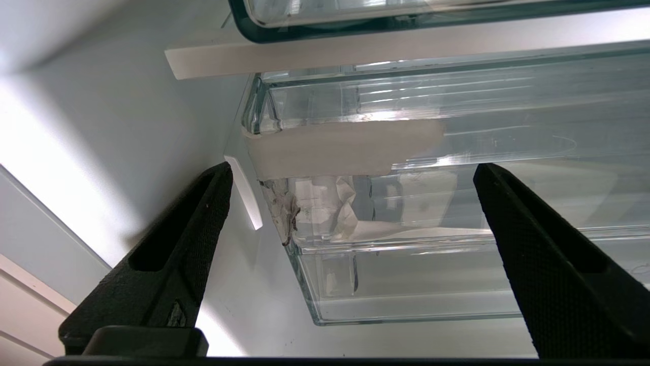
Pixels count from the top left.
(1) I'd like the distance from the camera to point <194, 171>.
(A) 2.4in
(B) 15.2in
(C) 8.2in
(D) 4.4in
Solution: D
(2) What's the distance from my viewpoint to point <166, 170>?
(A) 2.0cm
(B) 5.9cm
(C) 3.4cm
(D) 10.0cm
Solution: D
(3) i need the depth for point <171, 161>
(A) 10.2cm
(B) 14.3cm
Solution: A
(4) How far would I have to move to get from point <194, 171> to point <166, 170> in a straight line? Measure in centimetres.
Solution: 1.3cm.
